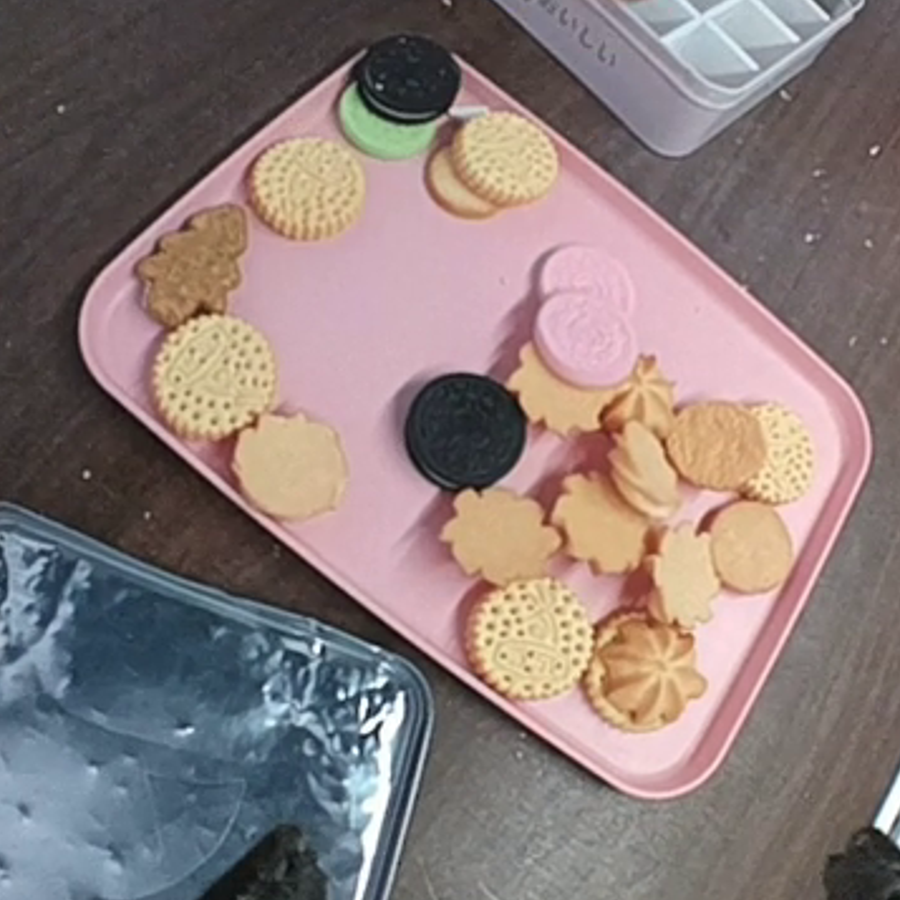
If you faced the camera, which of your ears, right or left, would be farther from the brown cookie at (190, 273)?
left
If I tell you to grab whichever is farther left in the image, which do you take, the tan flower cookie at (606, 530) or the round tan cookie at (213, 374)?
the round tan cookie
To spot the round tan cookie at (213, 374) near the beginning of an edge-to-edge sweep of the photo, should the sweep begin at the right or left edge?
left
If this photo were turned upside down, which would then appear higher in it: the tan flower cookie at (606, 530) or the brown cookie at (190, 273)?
the tan flower cookie
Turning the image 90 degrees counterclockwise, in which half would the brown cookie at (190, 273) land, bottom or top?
bottom
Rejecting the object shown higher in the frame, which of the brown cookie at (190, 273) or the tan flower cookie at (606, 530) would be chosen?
the tan flower cookie
